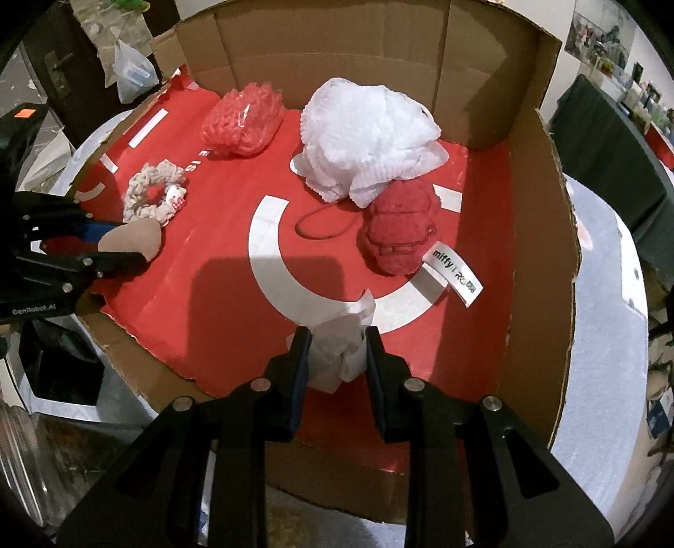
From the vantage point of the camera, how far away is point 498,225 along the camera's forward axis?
14.4 cm

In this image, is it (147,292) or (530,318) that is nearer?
(530,318)

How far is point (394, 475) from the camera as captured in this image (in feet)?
0.312

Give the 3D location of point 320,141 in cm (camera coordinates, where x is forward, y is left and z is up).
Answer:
(13.8, 0.8, 7.4)

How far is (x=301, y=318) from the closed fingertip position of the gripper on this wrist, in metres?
0.025

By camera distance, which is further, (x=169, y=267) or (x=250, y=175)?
(x=250, y=175)

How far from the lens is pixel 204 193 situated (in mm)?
190

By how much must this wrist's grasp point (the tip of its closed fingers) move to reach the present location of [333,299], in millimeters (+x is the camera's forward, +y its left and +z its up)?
(17, 2, 20)

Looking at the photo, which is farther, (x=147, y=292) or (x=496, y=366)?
(x=147, y=292)

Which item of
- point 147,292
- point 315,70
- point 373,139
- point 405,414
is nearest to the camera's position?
point 405,414

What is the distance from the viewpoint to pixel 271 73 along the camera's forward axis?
0.658 feet

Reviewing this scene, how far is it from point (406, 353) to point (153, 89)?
4.734 feet

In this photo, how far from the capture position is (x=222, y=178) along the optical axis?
19.6cm

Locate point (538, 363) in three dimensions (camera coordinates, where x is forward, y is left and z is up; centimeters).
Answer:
(7.0, -7.6, -3.5)

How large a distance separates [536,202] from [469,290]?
6.4cm

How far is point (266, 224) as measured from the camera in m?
0.170

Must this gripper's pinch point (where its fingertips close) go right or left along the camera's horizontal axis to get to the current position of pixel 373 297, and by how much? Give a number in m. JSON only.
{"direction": "right", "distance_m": 0.020}

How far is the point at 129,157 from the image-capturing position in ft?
0.627

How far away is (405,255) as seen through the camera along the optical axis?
126 millimetres

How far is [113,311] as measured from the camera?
0.132 metres

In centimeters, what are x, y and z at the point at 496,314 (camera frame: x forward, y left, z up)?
(11.6, -8.5, -2.4)

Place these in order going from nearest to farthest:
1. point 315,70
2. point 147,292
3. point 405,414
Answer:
point 405,414 → point 147,292 → point 315,70

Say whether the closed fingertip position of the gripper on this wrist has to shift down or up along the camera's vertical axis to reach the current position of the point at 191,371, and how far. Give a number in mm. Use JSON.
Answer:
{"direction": "down", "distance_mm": 23}

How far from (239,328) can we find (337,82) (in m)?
0.165

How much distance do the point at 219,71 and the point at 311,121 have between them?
182 mm

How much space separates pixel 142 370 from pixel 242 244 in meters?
0.103

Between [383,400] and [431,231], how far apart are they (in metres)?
0.087
